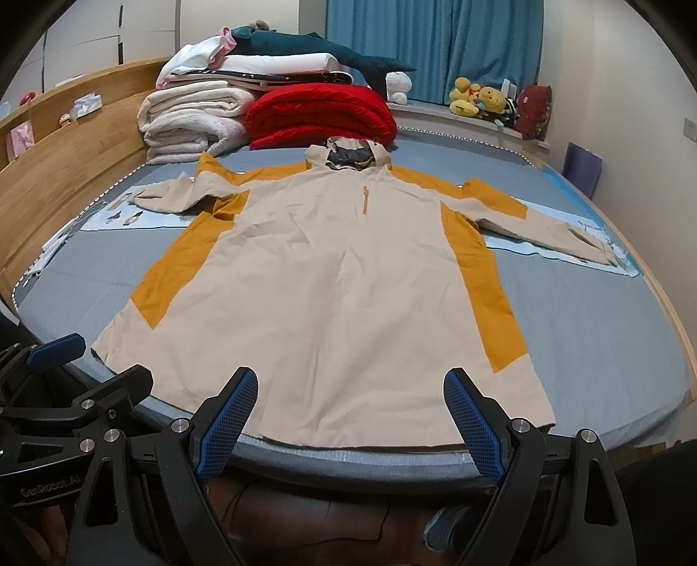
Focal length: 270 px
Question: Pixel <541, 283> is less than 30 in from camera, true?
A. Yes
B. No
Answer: A

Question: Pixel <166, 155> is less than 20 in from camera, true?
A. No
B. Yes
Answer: A

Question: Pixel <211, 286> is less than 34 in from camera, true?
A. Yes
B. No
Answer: A

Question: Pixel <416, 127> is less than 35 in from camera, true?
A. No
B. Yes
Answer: A

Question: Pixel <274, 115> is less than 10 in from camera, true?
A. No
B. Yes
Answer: A

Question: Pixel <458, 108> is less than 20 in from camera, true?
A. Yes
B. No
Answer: B

